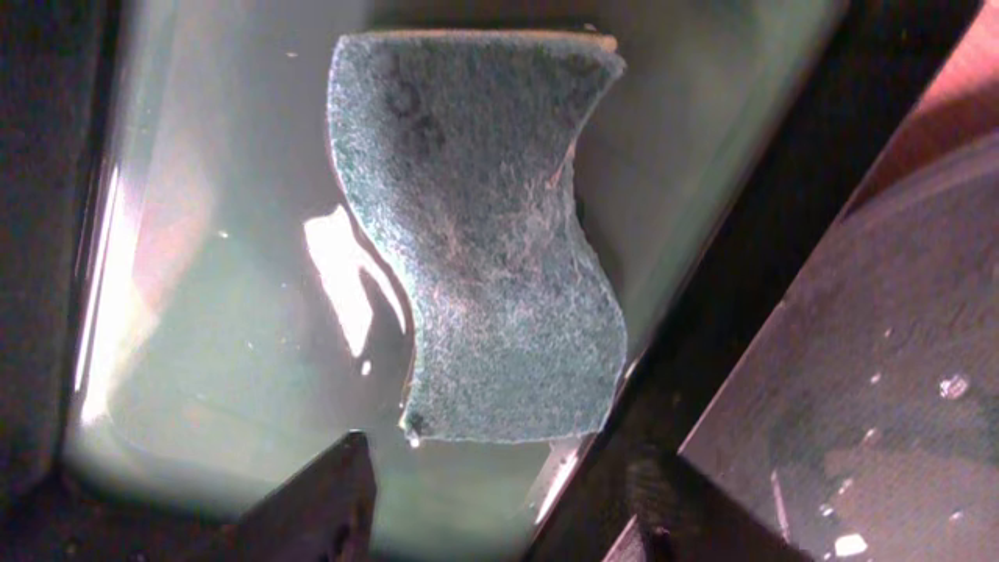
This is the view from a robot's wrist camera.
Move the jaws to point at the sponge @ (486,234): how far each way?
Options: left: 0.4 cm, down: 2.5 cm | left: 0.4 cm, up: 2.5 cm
left: 0.4 cm, up: 2.5 cm
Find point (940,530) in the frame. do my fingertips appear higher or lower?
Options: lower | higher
higher
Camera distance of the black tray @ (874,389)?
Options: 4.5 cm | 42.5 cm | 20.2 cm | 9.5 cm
20.2 cm
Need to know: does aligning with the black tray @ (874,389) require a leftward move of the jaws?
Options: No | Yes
No
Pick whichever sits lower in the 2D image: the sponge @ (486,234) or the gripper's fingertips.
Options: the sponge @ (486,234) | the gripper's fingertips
the gripper's fingertips
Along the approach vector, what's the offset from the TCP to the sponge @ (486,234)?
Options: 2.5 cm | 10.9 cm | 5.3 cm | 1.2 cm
5.3 cm
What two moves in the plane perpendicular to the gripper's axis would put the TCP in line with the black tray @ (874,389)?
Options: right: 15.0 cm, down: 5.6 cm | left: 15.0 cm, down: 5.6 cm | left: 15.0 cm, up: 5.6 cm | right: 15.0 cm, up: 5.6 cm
right: 15.0 cm, down: 5.6 cm
